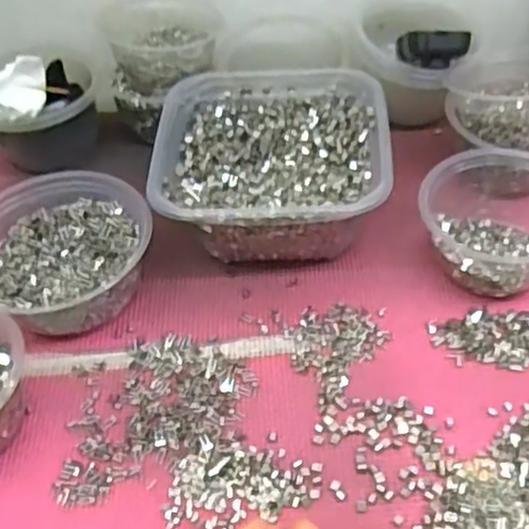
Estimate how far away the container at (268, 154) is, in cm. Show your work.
Edge pixels: (148, 169), (393, 167)
Actual size: about 19.6 cm
Apparent size = sqrt((393 - 148)^2 + (169 - 167)^2) = 245 px
Focal length: about 700 px
Depth = focal length * actual size / apparent size = 700 * 19.6 / 245 = 56.0 cm
